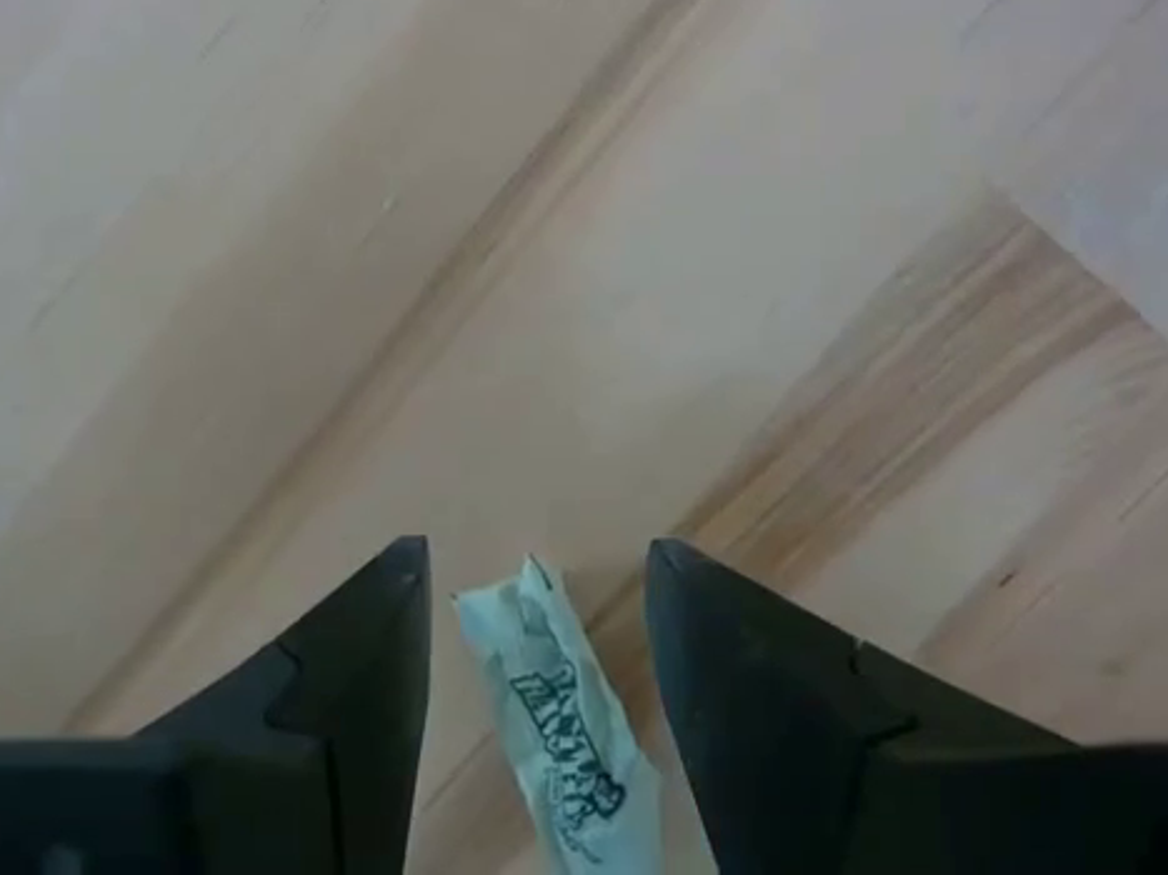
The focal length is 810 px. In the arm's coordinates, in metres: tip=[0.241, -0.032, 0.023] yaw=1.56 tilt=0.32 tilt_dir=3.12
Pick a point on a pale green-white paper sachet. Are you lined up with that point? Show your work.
Pale green-white paper sachet: at (553, 711)
Going straight down, the gripper lands at: (528, 544)
Gap right in the image: about 0.003 m
Gap up in the image: about -0.025 m
Image right, in the arm's axes = (cos(yaw), sin(yaw)) = (cos(1.56), sin(1.56)) = (0.011, 1.000)
Image up, in the arm's axes = (-sin(yaw), cos(yaw)) = (-1.000, 0.011)
Move = gap right * image right + gap up * image up = 0.003 * (0.011, 1.000) + (-0.025) * (-1.000, 0.011) = (0.025, 0.003) m
Target = tip + move = (0.241, -0.032) + (0.025, 0.003) = (0.266, -0.029) m
Length of the move = sqrt(0.025^2 + 0.003^2) = 0.025 m
Lined up (within 0.02 m)? 0.025 >= 0.02, so no
